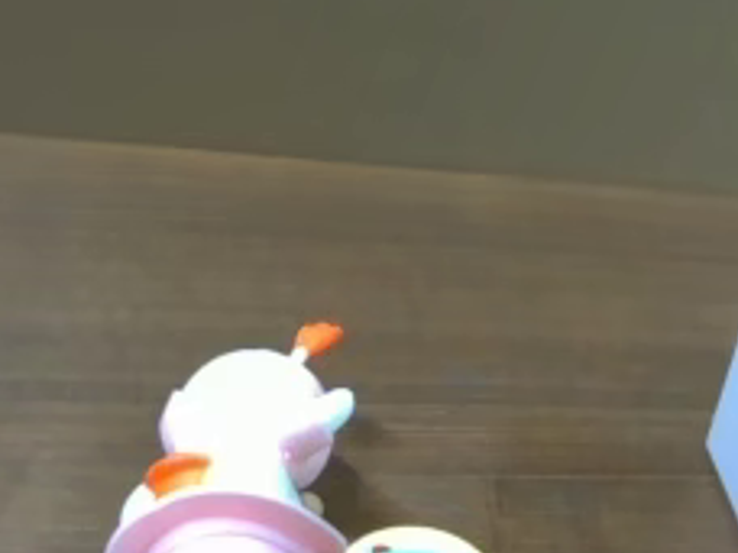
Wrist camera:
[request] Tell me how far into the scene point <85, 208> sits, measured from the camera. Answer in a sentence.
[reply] From the lens, point <85, 208> is about 550 millimetres away.
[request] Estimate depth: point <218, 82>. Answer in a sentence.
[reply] From where the picture was taken, point <218, 82> is about 609 millimetres away.
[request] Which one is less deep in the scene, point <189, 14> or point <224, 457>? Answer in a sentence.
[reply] The nearer to the camera, of point <189, 14> and point <224, 457>, is point <224, 457>.
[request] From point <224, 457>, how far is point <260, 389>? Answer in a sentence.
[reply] From point <224, 457> to point <260, 389> it is 41 millimetres.
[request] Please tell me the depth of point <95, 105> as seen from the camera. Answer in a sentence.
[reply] By my estimate, point <95, 105> is 617 millimetres from the camera.
